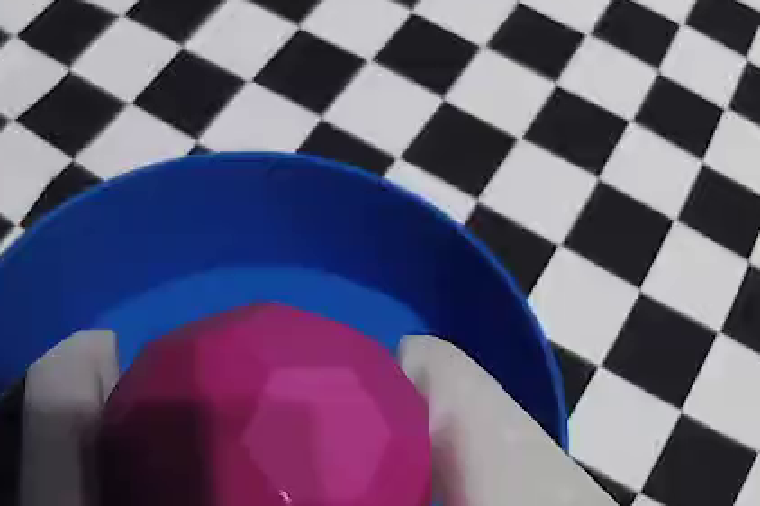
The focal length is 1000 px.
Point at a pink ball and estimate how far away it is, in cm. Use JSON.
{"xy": [267, 440], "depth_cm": 8.8}
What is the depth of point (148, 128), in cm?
22.9
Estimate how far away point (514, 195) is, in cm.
21.6
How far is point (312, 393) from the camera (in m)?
0.091
